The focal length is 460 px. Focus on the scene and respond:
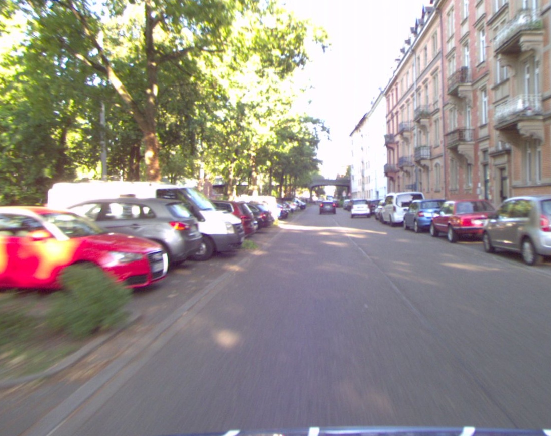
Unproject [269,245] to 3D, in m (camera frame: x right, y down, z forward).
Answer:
(-0.11, 0.97, 17.09)

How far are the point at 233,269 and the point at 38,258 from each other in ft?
15.5

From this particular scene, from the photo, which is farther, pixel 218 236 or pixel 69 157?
pixel 69 157

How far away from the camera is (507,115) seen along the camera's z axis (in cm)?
2269

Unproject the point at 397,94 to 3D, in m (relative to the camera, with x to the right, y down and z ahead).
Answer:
(15.08, -15.05, 54.10)

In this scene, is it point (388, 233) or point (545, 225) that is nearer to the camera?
point (545, 225)

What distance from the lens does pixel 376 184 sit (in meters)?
74.9

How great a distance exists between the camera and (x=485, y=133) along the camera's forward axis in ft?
83.3

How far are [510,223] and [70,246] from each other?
884 cm

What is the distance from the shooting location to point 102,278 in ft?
22.7

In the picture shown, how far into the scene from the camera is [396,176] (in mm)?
55781

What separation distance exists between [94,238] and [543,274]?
843 cm

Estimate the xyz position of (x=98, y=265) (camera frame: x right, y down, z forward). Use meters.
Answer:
(-2.53, 0.67, 6.95)

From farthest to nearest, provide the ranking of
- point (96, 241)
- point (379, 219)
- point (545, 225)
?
point (379, 219) → point (545, 225) → point (96, 241)

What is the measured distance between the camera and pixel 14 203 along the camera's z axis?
25066 mm

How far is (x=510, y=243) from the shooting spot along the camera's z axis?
391 inches

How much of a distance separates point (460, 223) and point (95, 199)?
34.0 ft

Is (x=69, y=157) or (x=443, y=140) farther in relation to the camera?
(x=443, y=140)

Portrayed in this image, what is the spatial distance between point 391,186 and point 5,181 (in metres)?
47.1

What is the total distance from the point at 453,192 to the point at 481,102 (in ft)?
25.1

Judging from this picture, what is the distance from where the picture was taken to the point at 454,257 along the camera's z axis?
11.7m

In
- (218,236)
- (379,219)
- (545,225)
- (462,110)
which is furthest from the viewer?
(379,219)

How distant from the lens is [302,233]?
22.4 metres
